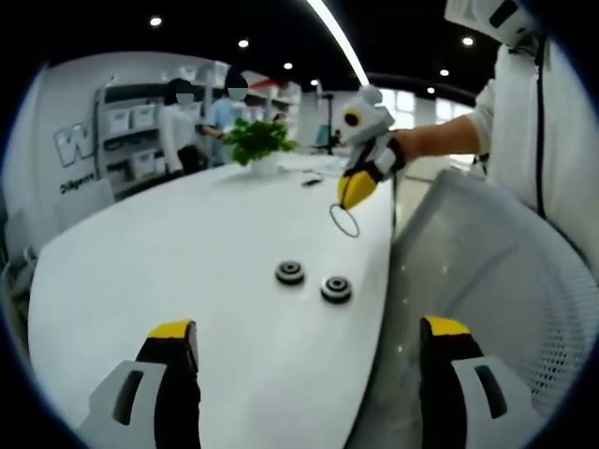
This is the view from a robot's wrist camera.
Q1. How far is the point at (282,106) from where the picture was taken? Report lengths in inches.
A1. ~148.8 inches

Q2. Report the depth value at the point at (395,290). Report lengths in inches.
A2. ~11.3 inches

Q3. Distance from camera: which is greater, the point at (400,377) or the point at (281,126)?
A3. The point at (281,126)

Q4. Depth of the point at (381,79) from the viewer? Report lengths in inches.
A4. ~151.1 inches

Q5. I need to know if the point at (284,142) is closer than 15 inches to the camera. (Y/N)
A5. N

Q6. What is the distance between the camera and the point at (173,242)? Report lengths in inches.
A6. ~14.5 inches

